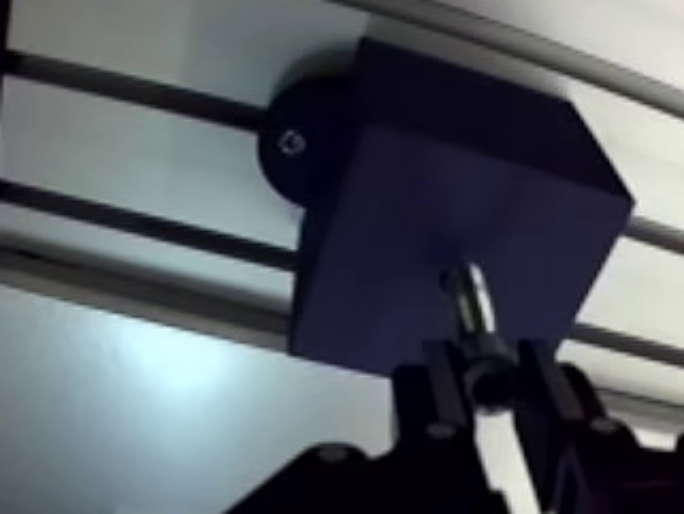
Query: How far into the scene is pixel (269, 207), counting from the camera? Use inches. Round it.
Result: 11 inches.
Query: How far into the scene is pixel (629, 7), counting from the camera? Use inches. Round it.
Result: 10 inches.
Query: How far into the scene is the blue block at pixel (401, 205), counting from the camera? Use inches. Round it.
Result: 8 inches.
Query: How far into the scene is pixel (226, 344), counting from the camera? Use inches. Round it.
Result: 12 inches.
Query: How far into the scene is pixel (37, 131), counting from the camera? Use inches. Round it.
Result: 11 inches.
